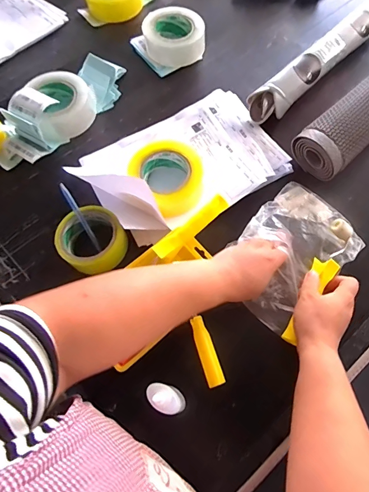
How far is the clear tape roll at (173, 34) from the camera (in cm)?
73.6
